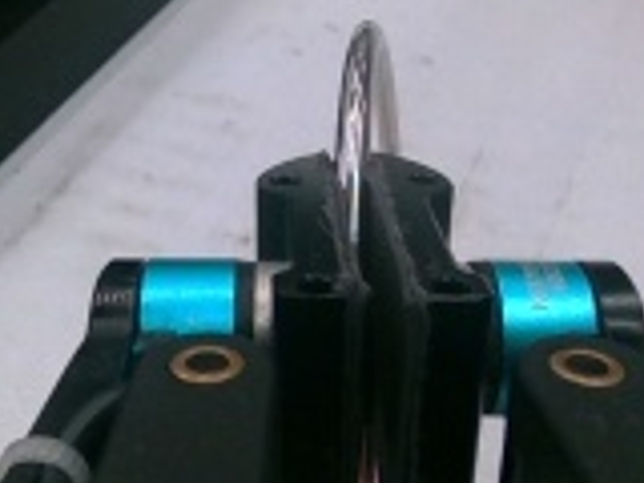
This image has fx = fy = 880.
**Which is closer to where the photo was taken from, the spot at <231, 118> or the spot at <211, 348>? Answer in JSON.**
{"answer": "spot at <211, 348>"}

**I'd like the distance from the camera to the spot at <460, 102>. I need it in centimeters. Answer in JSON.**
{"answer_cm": 23.6}

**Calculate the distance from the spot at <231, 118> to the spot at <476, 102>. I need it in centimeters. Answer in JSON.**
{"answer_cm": 6.6}

